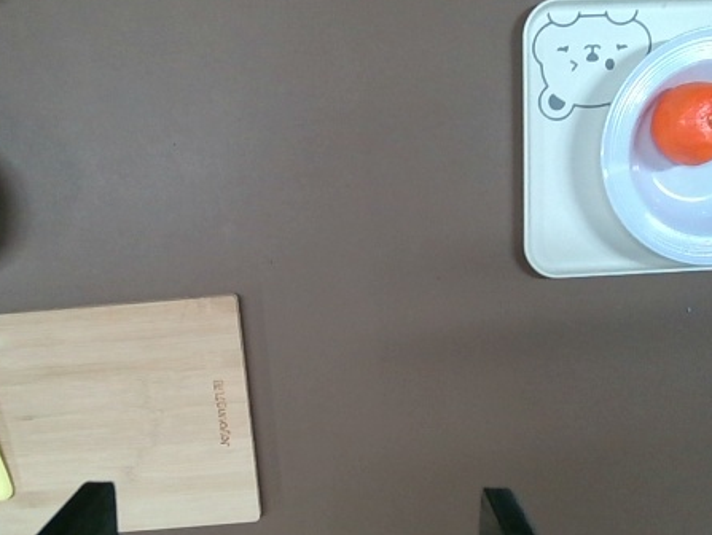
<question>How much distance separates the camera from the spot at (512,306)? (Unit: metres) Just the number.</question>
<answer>0.631</answer>
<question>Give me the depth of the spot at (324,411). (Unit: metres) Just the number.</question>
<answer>0.633</answer>
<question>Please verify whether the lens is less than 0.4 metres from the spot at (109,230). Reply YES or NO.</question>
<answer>NO</answer>
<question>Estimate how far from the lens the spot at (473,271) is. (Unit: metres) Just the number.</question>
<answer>0.625</answer>
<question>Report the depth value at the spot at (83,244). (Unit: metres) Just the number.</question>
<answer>0.602</answer>
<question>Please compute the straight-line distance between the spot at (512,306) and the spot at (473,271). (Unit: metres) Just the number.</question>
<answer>0.054</answer>
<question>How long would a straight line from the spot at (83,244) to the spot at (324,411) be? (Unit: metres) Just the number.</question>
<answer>0.294</answer>
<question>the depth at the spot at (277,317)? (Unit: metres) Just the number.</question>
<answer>0.620</answer>
